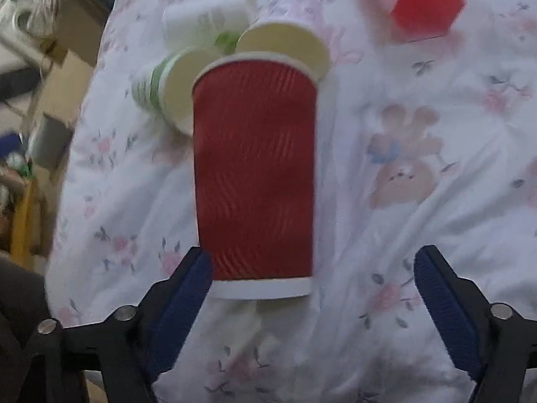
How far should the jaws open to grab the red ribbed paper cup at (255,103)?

My estimate is 6.7 cm.

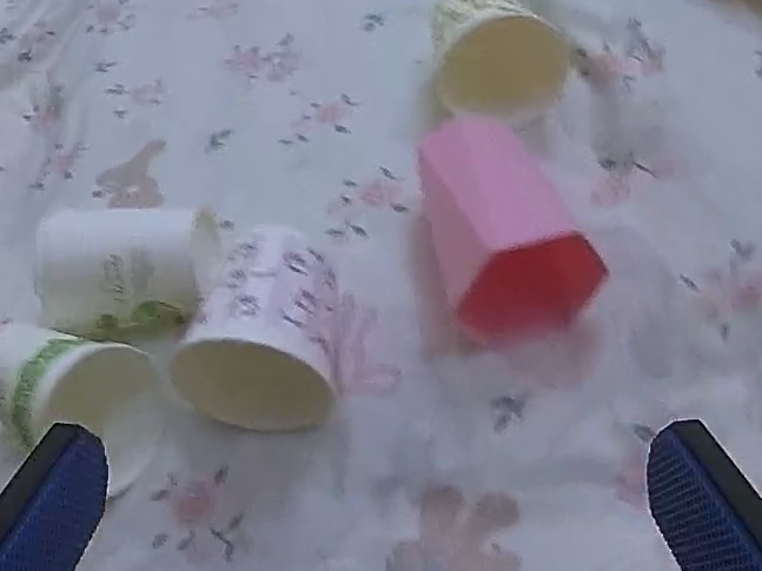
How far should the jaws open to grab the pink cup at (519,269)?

My estimate is 5.8 cm.

